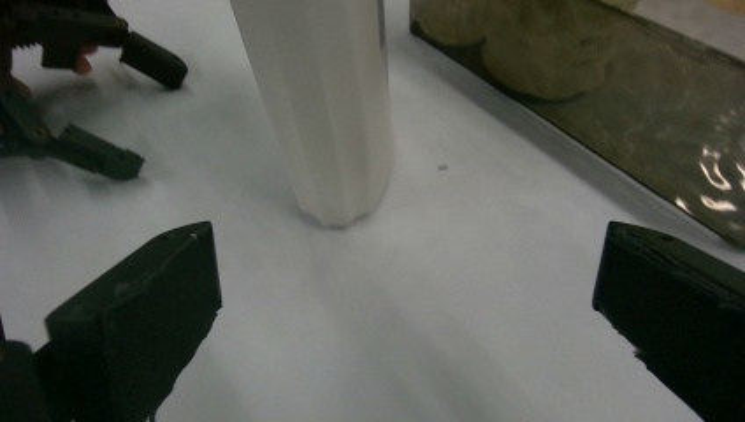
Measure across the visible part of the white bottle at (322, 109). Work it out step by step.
Physical size ≈ 5.2 cm
Opposite edges: (269, 114), (386, 105)
Apparent size = √((386 - 269)² + (114 - 105)²) = 117 px
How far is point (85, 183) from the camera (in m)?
0.23
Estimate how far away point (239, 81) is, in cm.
27.9
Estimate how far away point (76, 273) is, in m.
0.20
